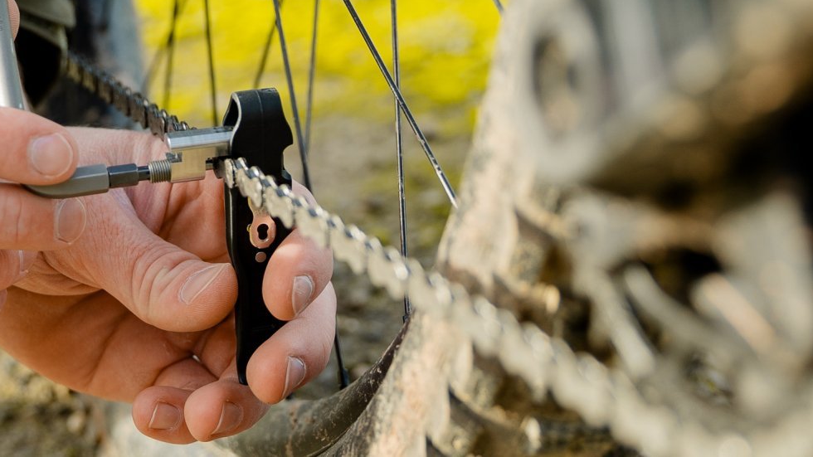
1. In this picture, how far from the camera is the bicycle chain near 400,270? [m]
Roughly 0.350 m.
2. I want to know how far the black tool body is from the camera. [m]
Maybe 0.452 m.
3. From where the camera is, is the wheel spoke near 383,66 the more distant one compared to the surface at 547,308? True or false?
True
4. Is distance camera to the surface at 167,284 smaller than 0.8 m? True or false?
True
5. What's the depth of the surface at 10,206 in this frame? [m]
Approximately 0.369 m.
6. Work out how far the black tool body near 245,221 is from the surface at 167,284. [m]
~0.031 m
